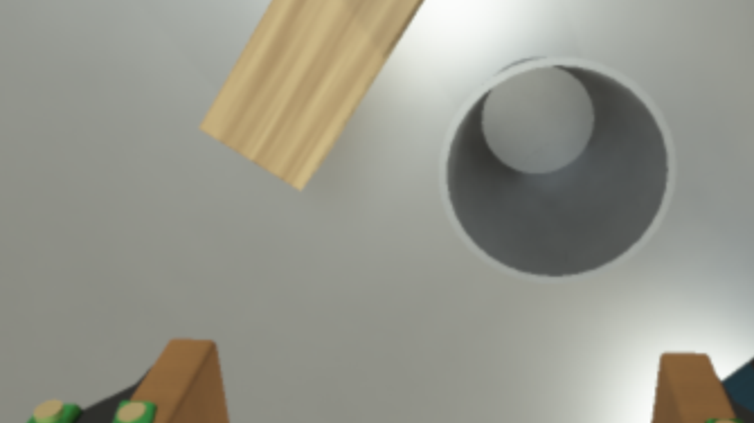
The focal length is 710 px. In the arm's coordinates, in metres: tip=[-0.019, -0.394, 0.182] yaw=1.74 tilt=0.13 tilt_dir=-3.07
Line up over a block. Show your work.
Block: pixel (313, 55)
Going straight down, the gripper lands at: (457, 200)
Gap right in the picture ≈ -0.062 m
Gap up in the picture ≈ 0.049 m
Picture right, in the arm's axes = (cos(yaw), sin(yaw)) = (cos(1.74), sin(1.74)) = (-0.168, 0.986)
Picture up, in the arm's axes = (-sin(yaw), cos(yaw)) = (-0.986, -0.168)
Move = gap right × picture right + gap up × picture up = -0.062 × (-0.168, 0.986) + 0.049 × (-0.986, -0.168) = (-0.038, -0.069) m
Goal = tip + move = (-0.019, -0.394) + (-0.038, -0.069) = (-0.057, -0.463) m
Distance to move = √((-0.038)² + (-0.069)²) = 0.079 m
Lined up already (within 0.02 m)? 0.079 ≥ 0.02, so no
